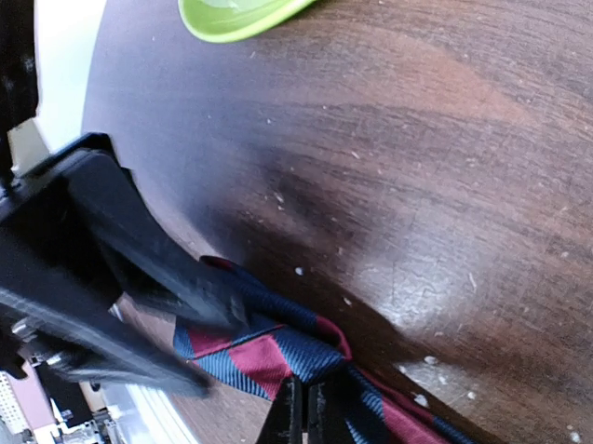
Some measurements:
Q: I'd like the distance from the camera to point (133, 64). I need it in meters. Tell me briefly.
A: It's about 0.240 m away.
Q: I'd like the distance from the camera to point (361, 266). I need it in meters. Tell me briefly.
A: It's about 0.094 m away.
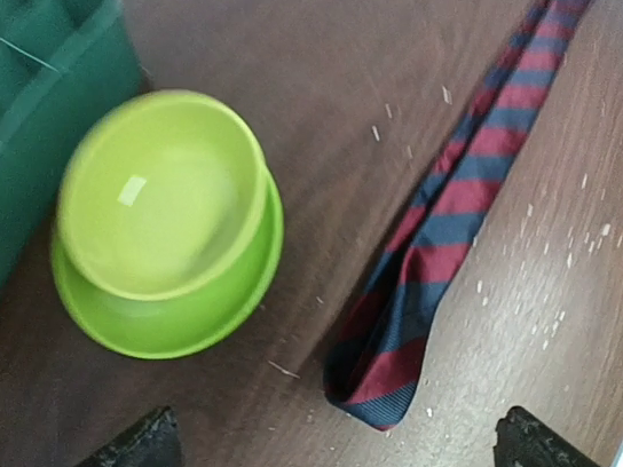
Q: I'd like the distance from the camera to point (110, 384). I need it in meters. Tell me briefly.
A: It's about 0.209 m away.
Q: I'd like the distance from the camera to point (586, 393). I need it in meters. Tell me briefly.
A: It's about 0.199 m away.
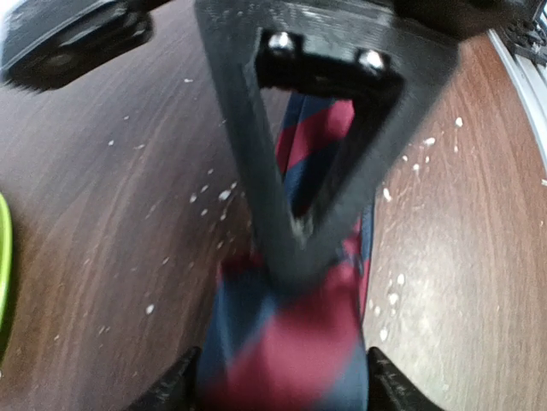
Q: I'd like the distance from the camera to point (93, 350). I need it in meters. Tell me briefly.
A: It's about 0.100 m away.
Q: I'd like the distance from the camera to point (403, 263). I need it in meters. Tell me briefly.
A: It's about 0.112 m away.
